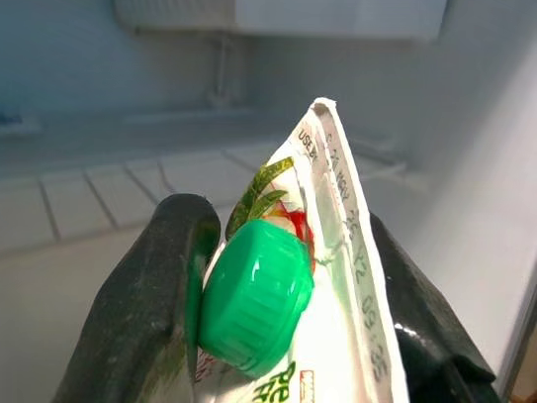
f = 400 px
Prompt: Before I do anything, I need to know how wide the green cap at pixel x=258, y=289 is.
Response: 1.8 centimeters

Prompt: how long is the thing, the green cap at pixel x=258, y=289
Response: 2.6 centimeters

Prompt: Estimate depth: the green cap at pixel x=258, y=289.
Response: 6.9 centimeters

